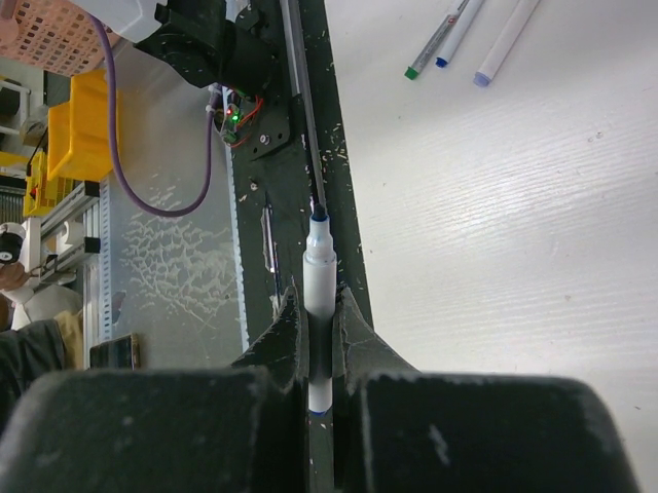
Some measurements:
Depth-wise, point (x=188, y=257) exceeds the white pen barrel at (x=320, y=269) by 43 centimeters.
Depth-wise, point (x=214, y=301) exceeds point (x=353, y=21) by 10 centimeters.
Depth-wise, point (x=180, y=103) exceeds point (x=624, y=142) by 34 centimeters.
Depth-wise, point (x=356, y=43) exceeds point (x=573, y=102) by 12 centimeters.
